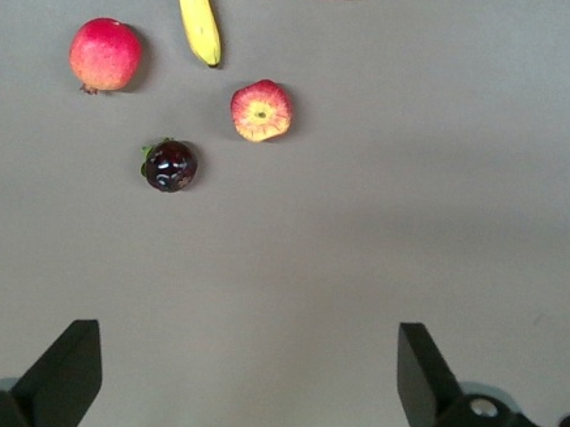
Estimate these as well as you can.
Is the small red apple at pixel (260, 106) within a radius of 20 centimetres around the gripper fingertips? (Y/N)
=> N
How far forward must the end effector still travel before its fingertips draw level with the small dark round fruit?
=> 41.2 centimetres
Lateral offset, tool tip to the small dark round fruit?
=> left by 11.6 centimetres
In the wrist image, what vertical offset does the small dark round fruit have from the end effector's pointing axis?
=> up by 1.9 centimetres
